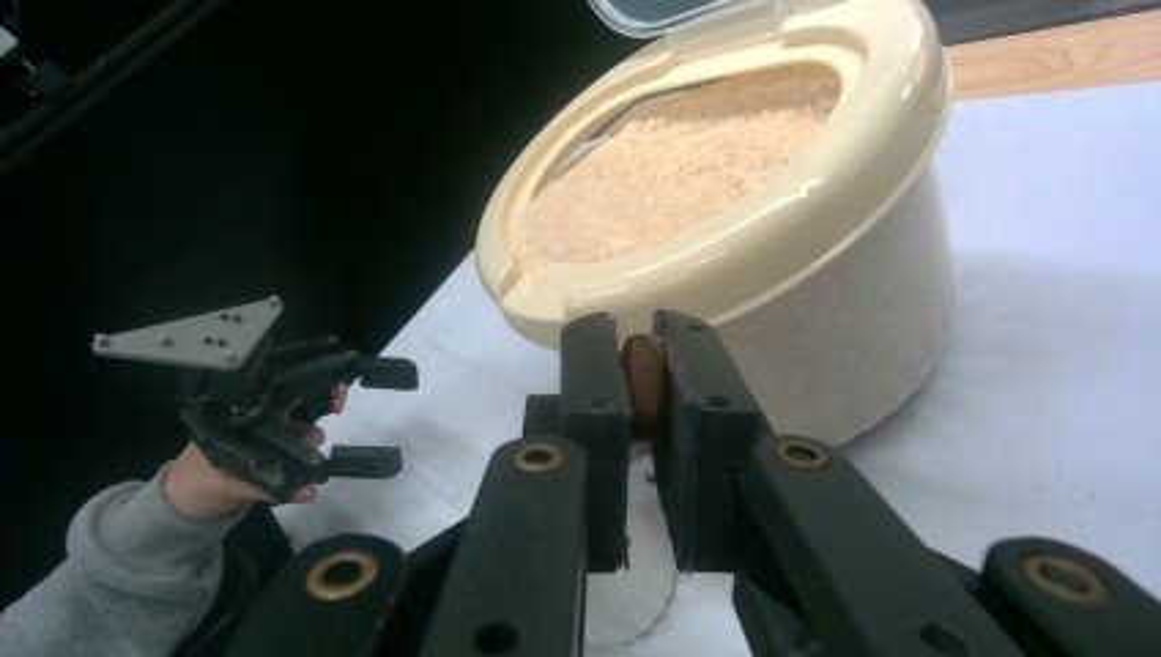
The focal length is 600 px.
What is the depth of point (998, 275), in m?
0.289
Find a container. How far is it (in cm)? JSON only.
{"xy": [820, 261], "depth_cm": 17.8}
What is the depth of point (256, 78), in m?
1.039
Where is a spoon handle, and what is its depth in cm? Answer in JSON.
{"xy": [644, 384], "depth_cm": 9.7}
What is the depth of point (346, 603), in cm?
5.2
